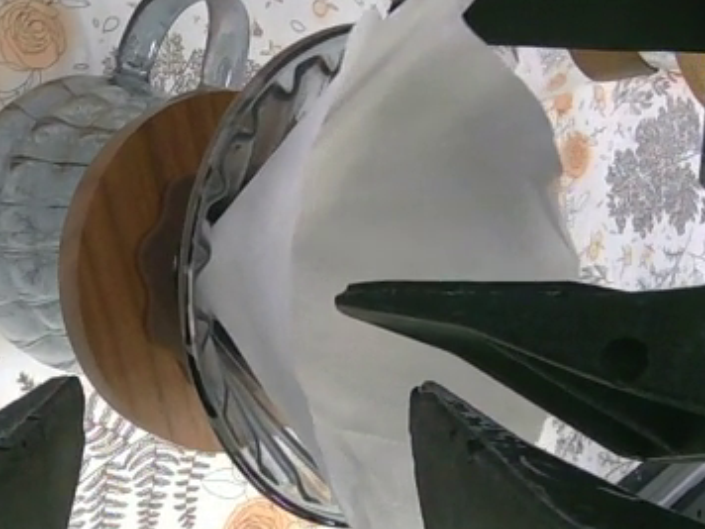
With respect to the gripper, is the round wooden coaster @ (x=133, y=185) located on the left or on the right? Left
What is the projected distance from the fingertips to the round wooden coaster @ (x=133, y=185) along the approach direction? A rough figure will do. 63 mm
